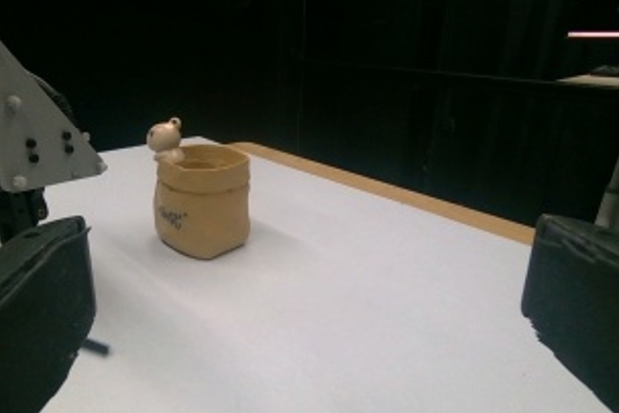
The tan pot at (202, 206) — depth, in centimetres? 34.2 cm.
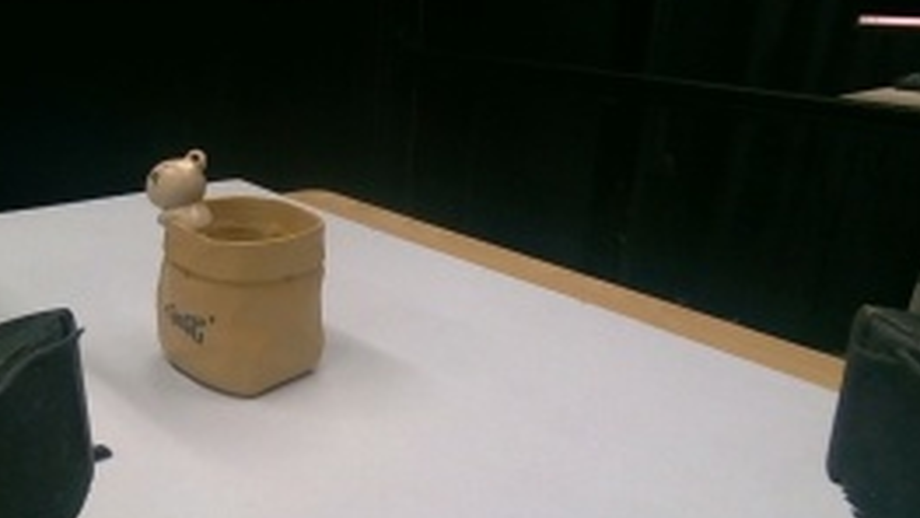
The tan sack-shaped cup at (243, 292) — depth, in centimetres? 33.7 cm.
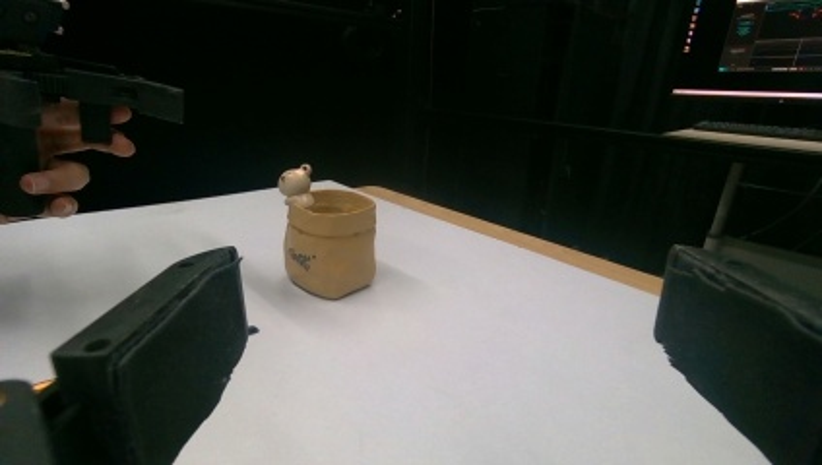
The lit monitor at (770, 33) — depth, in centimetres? 123.9 cm.
